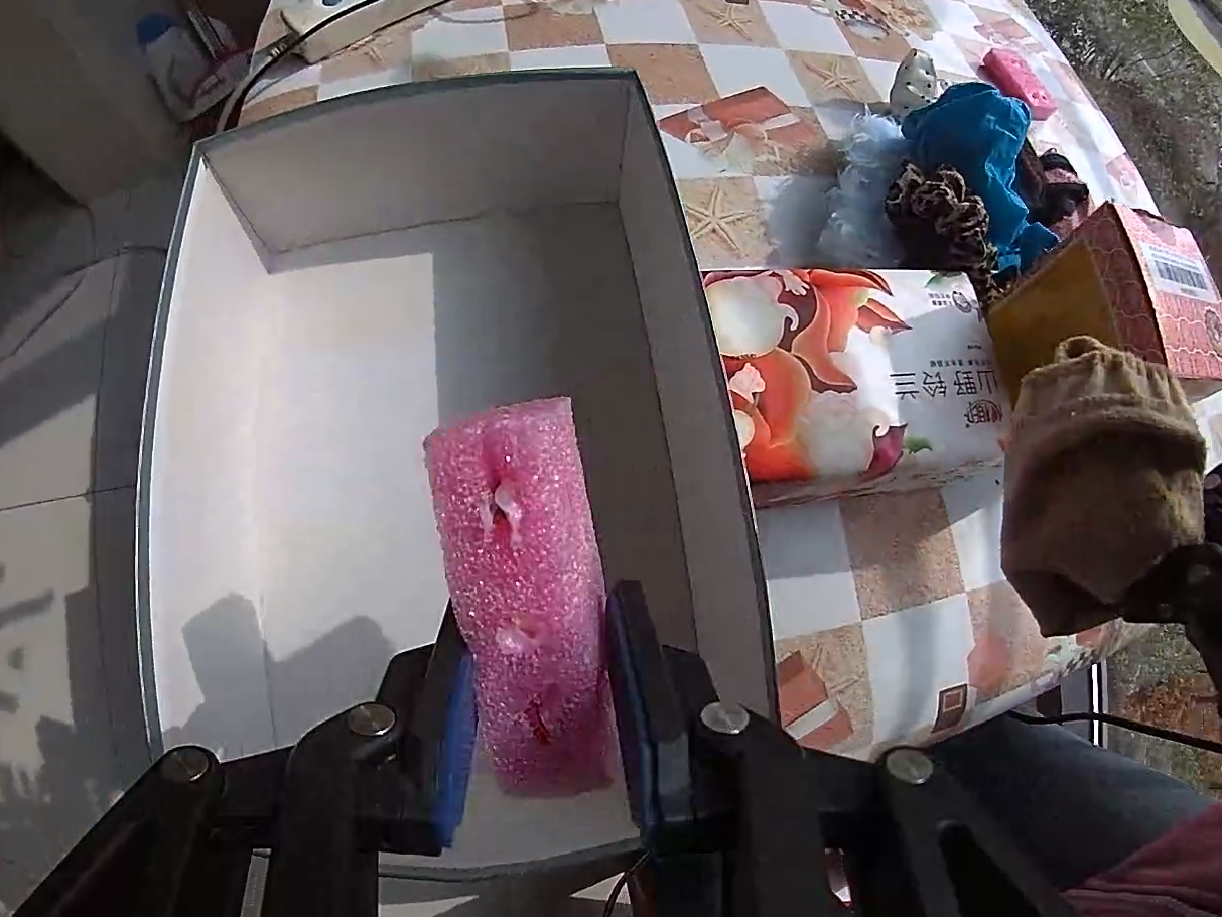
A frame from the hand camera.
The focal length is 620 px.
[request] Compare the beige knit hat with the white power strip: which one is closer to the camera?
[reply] The beige knit hat
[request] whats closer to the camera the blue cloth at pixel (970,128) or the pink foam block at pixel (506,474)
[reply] The pink foam block
